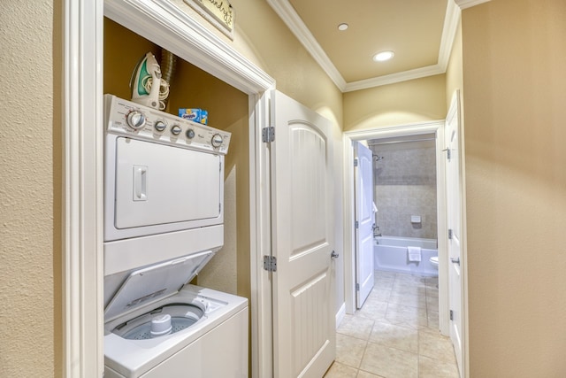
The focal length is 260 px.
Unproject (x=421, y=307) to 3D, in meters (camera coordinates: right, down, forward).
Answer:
(1.63, 1.39, 3.05)

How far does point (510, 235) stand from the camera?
58.4 inches

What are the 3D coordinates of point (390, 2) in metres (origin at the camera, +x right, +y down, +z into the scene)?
(0.68, -1.18, 1.64)

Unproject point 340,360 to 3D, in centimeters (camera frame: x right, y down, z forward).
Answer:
(47, 141, 214)

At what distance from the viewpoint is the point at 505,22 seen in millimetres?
1509

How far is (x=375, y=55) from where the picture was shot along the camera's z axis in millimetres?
2271

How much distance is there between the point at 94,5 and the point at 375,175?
5052 mm

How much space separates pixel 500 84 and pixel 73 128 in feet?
6.68

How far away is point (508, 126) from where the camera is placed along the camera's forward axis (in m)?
1.50

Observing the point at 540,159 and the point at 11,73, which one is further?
the point at 540,159

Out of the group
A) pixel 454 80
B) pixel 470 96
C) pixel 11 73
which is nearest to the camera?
pixel 11 73

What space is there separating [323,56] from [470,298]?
207 centimetres

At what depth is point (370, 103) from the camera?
278 cm

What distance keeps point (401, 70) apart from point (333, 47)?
2.78ft

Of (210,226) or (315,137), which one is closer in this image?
(210,226)

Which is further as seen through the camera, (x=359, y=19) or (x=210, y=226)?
(x=359, y=19)

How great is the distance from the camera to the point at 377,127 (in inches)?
107

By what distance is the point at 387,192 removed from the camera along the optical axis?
16.5 ft

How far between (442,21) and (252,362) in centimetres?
253

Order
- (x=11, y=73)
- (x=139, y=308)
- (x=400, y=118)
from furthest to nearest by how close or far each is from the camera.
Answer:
(x=400, y=118), (x=139, y=308), (x=11, y=73)

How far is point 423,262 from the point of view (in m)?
4.25

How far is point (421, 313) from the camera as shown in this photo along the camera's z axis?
2900 millimetres

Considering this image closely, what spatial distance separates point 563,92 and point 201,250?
83.2 inches
